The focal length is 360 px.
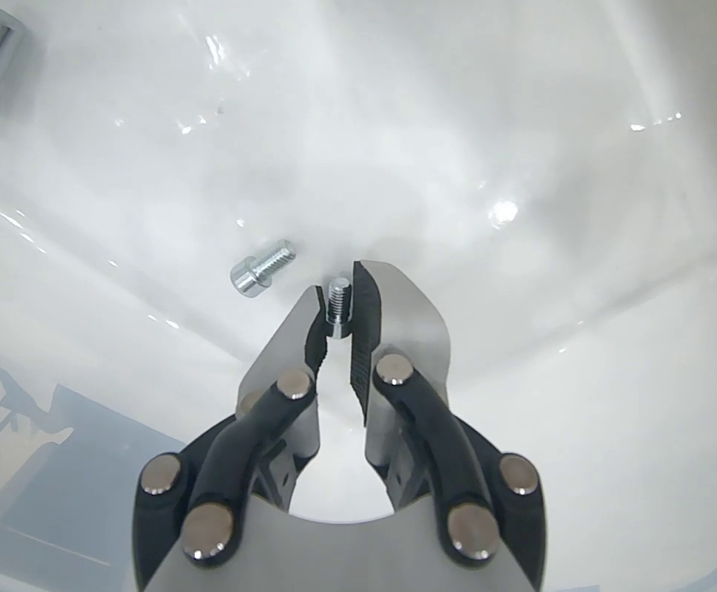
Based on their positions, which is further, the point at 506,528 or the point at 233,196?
the point at 233,196

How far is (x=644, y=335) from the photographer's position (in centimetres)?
13.7

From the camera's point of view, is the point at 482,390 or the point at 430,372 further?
the point at 482,390

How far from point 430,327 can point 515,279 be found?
0.048 meters

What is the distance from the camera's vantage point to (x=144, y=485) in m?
0.068

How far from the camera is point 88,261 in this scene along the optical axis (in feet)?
0.443

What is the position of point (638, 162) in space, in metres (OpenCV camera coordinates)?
(0.080, -0.037, 0.094)

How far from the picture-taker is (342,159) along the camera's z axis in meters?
0.101

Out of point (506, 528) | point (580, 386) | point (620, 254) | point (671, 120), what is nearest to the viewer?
point (506, 528)

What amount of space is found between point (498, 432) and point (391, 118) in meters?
0.169

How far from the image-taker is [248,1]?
7.6 cm

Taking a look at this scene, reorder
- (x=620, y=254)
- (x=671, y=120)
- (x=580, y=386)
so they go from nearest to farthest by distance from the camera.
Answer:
1. (x=671, y=120)
2. (x=620, y=254)
3. (x=580, y=386)

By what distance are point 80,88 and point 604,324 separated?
0.631ft

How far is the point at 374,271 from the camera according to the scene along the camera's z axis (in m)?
0.118

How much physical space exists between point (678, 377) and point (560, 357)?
57mm

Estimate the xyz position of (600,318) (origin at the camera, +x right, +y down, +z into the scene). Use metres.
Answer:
(0.092, 0.009, 0.134)

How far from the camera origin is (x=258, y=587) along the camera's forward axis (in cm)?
5.4

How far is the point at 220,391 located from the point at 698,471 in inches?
11.18

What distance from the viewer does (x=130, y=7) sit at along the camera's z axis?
77 mm

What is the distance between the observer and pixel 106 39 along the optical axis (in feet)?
0.271

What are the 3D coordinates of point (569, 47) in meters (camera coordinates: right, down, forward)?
(0.051, -0.059, 0.078)

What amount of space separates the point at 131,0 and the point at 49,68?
0.111 feet

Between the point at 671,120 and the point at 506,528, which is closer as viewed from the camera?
the point at 506,528
